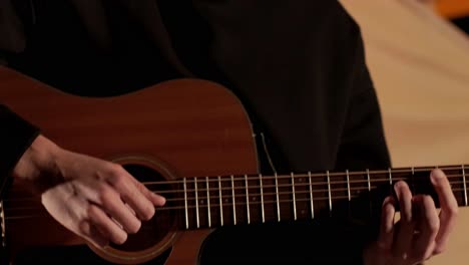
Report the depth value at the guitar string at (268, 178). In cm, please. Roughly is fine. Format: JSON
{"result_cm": 105}
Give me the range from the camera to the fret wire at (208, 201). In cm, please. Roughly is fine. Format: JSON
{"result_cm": 103}
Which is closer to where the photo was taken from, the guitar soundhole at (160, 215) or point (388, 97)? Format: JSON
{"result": "guitar soundhole at (160, 215)"}
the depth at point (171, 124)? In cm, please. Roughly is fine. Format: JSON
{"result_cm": 105}
